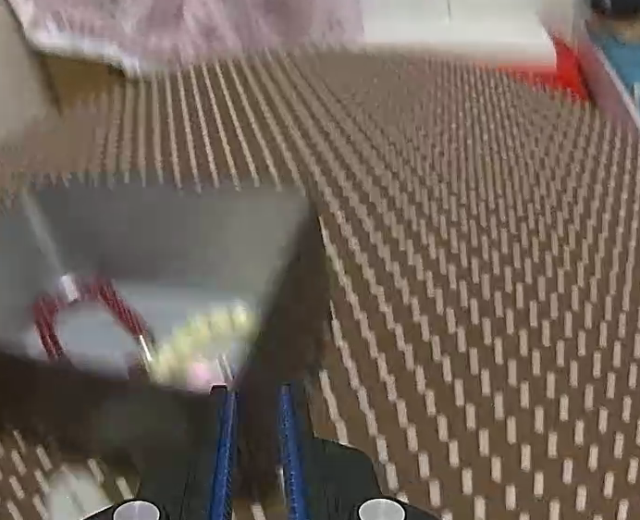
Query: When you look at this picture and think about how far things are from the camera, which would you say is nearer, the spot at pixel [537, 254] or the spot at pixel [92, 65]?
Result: the spot at pixel [537, 254]
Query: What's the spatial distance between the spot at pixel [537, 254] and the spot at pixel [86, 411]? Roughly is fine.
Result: 22 cm
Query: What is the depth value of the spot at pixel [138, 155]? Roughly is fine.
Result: 39 cm
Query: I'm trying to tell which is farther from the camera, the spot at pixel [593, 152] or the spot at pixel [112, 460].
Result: the spot at pixel [593, 152]
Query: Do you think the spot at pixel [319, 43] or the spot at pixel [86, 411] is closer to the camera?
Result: the spot at pixel [86, 411]
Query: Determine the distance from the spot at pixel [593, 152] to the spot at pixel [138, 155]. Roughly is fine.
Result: 31 cm
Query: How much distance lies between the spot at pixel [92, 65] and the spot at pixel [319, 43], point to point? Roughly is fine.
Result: 57 cm
